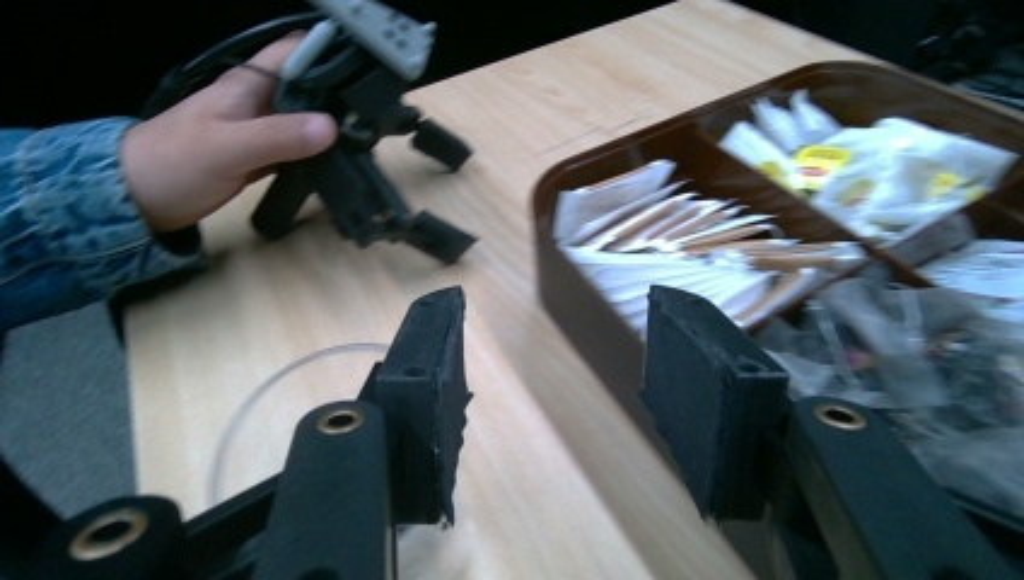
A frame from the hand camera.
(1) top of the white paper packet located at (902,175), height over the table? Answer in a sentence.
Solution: Its top is 5.6 cm up.
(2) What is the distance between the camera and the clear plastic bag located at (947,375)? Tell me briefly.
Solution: Around 19.1 cm.
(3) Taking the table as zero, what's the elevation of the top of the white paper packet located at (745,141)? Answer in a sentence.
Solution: Its top is 5.0 cm up.
